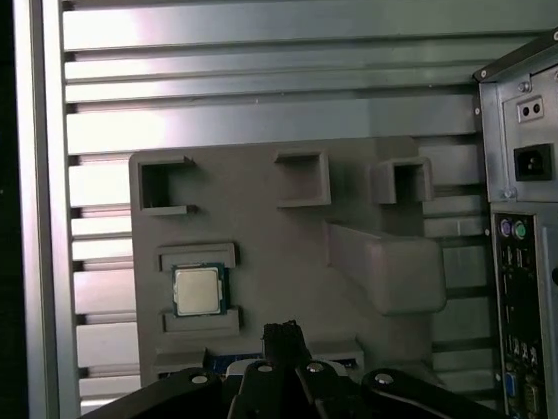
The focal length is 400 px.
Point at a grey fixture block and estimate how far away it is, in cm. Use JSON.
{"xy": [398, 271], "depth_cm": 15.6}
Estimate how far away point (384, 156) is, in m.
0.300
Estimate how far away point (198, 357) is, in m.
0.277
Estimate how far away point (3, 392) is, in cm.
111.4
